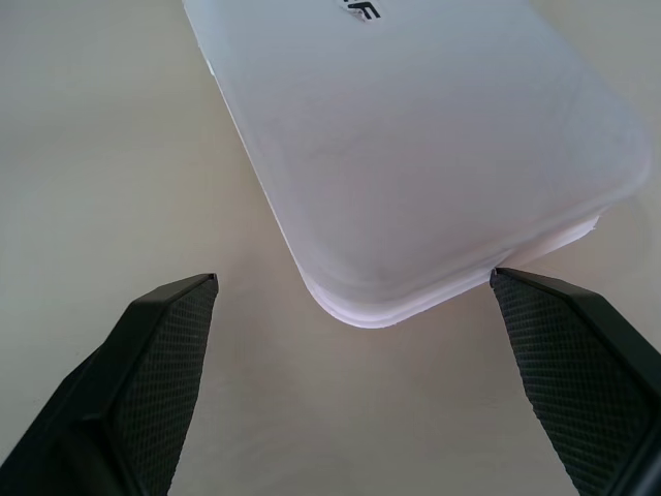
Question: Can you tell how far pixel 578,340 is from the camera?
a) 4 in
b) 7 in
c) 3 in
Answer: c)

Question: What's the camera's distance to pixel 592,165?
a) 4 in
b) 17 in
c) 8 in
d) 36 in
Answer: a)

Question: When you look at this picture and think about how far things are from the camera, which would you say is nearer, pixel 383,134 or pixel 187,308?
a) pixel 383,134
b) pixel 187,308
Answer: b)

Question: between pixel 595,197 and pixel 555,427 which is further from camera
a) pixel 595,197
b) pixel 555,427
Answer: a)

